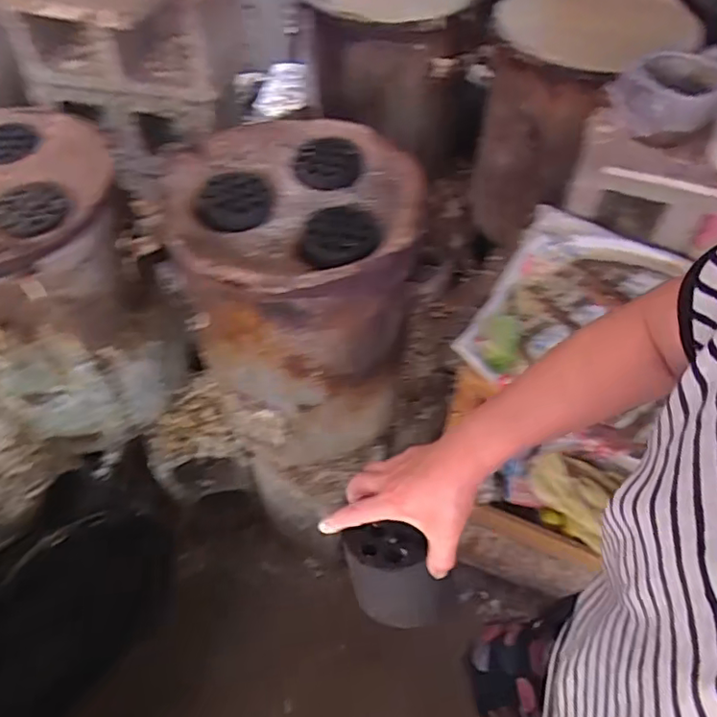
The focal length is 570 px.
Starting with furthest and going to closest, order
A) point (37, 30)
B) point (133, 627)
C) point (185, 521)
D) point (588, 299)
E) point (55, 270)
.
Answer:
point (185, 521)
point (133, 627)
point (37, 30)
point (588, 299)
point (55, 270)

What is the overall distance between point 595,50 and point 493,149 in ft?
1.152

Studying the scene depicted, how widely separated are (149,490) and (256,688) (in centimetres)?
54.1

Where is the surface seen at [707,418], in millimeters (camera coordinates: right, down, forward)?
(174, 30, 282)

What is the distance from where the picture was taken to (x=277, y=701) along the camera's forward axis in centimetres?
115.4

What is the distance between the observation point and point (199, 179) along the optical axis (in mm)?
816

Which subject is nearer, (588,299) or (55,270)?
(55,270)

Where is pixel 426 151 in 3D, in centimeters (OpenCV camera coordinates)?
(17.6, -53.5, 146.0)

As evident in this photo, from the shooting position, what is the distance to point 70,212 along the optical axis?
787mm

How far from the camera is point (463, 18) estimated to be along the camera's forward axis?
1.187 metres

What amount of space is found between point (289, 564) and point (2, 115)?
1029 mm

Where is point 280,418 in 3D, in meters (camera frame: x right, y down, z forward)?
(-0.125, 0.097, 0.911)

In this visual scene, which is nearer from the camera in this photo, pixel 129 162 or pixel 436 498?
pixel 436 498

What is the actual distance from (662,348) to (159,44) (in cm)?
103.5

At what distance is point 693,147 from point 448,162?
71.5 centimetres

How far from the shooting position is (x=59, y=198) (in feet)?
2.596

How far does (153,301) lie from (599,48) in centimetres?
112.2

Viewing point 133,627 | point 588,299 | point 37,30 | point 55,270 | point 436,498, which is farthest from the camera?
point 133,627

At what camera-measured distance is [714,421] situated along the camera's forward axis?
27.6 centimetres

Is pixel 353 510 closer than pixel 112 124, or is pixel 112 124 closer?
pixel 353 510

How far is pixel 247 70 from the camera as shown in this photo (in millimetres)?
2519

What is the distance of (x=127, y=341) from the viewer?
943 mm

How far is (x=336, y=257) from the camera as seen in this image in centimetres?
72.4
